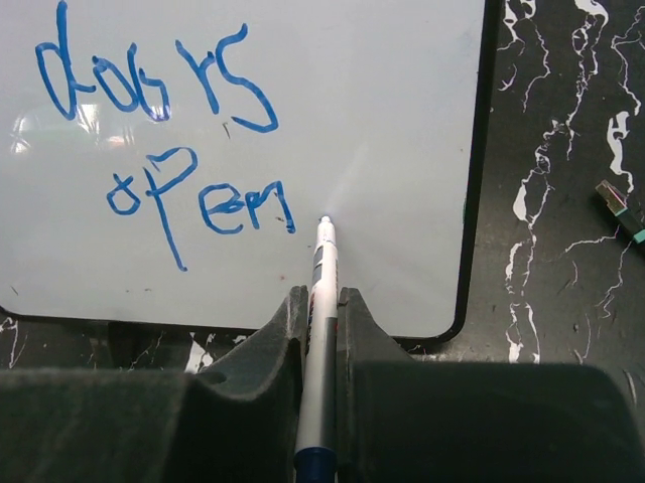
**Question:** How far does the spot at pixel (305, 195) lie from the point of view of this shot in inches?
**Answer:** 8.1in

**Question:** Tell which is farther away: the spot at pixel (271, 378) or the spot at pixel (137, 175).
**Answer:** The spot at pixel (137, 175)

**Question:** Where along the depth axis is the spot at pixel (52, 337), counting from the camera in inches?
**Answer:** 12.4in

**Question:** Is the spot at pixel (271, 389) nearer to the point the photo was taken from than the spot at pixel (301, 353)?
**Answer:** Yep

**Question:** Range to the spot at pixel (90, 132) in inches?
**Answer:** 8.2in

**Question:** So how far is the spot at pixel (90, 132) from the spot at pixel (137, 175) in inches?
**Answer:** 1.1in

